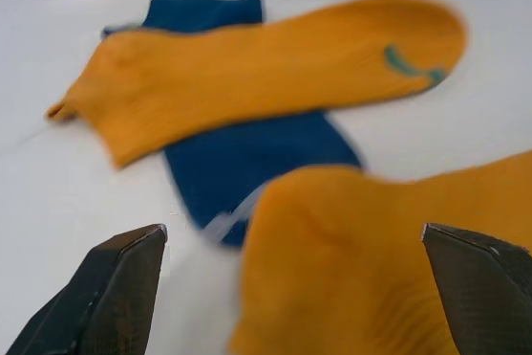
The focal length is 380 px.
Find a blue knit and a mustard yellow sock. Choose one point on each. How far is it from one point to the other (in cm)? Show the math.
Blue knit: pixel (218, 166), depth ≈ 17.4 cm
Mustard yellow sock: pixel (152, 89), depth ≈ 21.3 cm
Gap in the image plane ≈ 6.3 cm
Depth gap = 21.3 - 17.4 = 3.9 cm
Straight-line distance = sqrt(gap in the image plane^2 + depth gap^2) = sqrt(6.3^2 + 3.9^2) = 7.4 cm
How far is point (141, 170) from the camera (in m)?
0.186
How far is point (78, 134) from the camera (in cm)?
20.6
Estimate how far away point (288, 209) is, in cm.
14.1
